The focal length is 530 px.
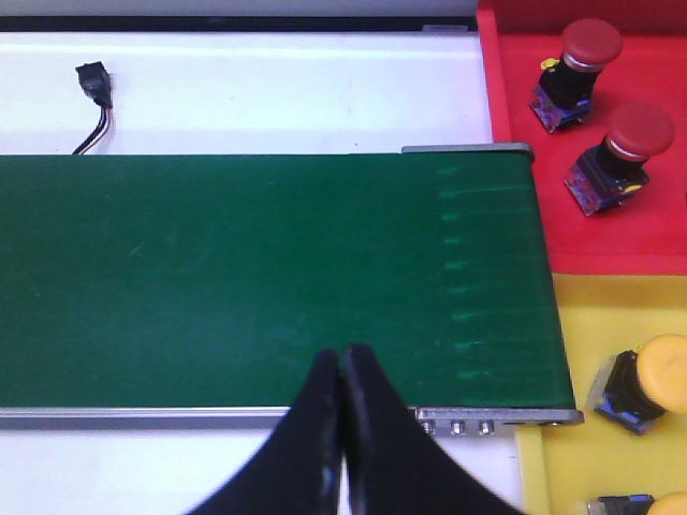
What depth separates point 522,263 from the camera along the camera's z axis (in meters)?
0.289

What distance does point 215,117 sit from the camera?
0.423m

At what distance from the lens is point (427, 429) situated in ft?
0.866

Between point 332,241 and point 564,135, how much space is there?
0.727 feet

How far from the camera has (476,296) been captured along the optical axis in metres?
0.281

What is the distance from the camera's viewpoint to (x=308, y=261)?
29.1 cm

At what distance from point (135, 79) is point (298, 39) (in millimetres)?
141

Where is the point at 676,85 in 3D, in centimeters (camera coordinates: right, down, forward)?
(27.0, -12.8, 42.7)

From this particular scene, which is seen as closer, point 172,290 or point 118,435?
point 172,290

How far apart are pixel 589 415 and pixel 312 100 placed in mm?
299

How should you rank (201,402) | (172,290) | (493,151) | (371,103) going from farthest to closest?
1. (371,103)
2. (493,151)
3. (172,290)
4. (201,402)

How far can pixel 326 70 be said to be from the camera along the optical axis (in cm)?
44.2

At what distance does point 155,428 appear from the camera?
314 millimetres

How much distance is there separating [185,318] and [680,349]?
0.247 metres

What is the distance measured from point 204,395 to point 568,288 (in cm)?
22.7

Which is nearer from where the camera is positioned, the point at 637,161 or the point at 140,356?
the point at 140,356

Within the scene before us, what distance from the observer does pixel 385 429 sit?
8.2cm

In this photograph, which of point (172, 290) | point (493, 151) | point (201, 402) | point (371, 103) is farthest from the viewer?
point (371, 103)

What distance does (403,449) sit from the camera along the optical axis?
7.6cm

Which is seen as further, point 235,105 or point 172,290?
point 235,105

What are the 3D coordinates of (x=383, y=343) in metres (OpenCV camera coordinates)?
(0.022, 0.050, 0.270)

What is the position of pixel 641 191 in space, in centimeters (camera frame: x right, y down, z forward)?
(21.5, -3.8, 38.1)

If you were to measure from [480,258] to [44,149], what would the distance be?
33.9 centimetres
